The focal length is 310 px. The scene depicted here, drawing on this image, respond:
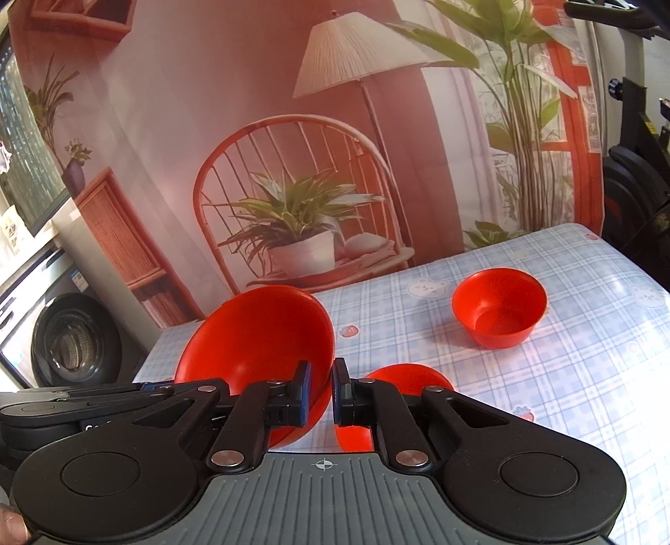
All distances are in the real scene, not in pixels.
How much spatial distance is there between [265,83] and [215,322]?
0.462 metres

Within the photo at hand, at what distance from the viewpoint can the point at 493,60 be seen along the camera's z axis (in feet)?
1.245

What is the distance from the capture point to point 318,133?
50.9 centimetres

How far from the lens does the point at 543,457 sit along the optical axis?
0.156 feet

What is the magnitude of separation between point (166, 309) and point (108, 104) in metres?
0.563

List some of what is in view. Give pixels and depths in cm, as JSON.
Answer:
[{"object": "washing machine", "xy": [63, 340], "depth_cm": 114.3}, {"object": "small red bowl", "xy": [498, 308], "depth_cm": 36.9}]

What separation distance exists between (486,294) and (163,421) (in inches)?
15.66

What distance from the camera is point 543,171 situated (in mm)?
485

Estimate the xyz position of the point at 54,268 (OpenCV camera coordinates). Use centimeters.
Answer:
(-125.7, -11.8, 107.9)

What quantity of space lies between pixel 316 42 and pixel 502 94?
1.127 ft

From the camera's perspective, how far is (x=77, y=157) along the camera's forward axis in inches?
21.17

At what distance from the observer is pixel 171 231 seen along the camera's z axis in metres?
0.656

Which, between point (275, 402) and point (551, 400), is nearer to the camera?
point (275, 402)

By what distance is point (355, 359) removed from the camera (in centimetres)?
41.7

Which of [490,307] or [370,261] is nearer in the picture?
[490,307]

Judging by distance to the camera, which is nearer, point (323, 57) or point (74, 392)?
point (74, 392)

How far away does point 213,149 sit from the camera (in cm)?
53.6

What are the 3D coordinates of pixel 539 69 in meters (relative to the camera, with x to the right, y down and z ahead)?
(0.412, -0.420, 0.364)
